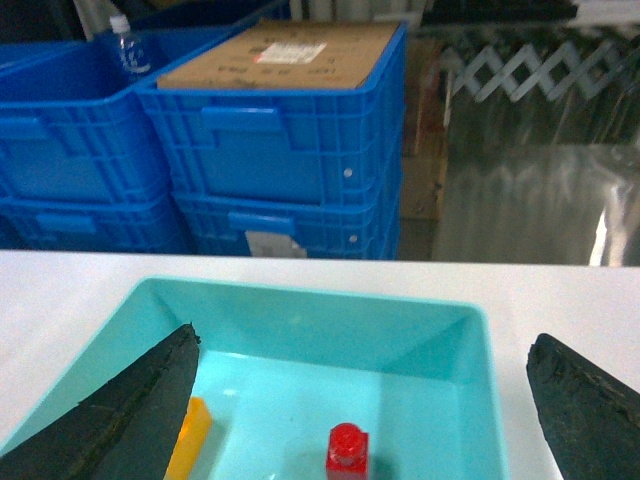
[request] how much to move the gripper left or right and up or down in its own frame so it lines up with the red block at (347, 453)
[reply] 0.4 cm right; 19.2 cm down
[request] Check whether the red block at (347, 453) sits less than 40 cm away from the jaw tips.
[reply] yes
